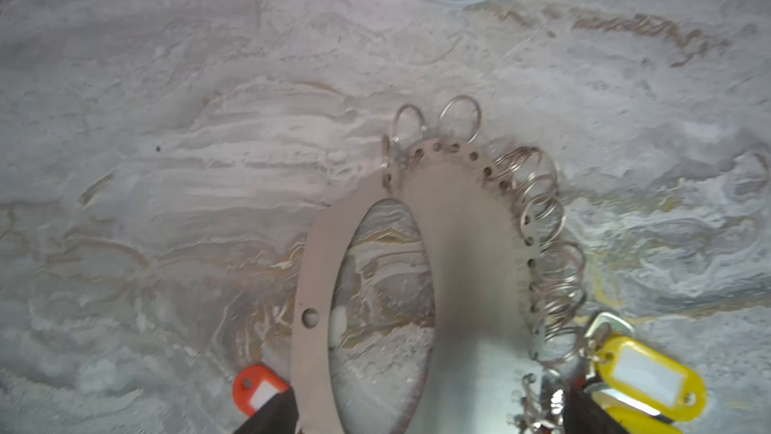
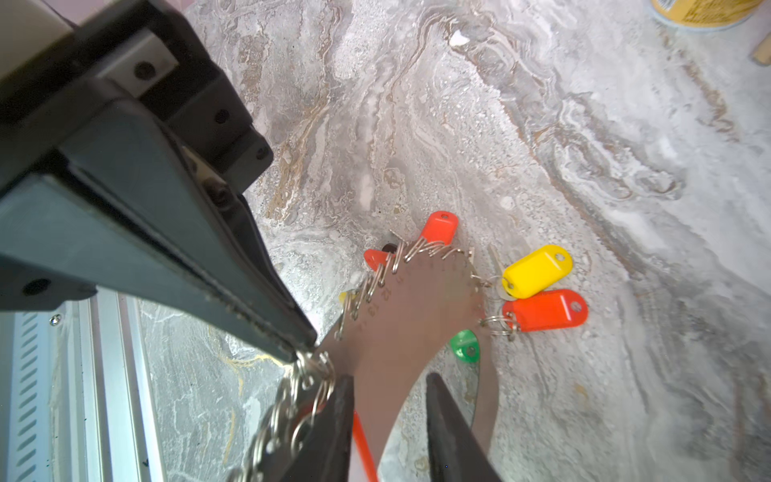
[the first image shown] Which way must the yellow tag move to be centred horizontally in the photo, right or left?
Left
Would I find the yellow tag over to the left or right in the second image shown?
Right
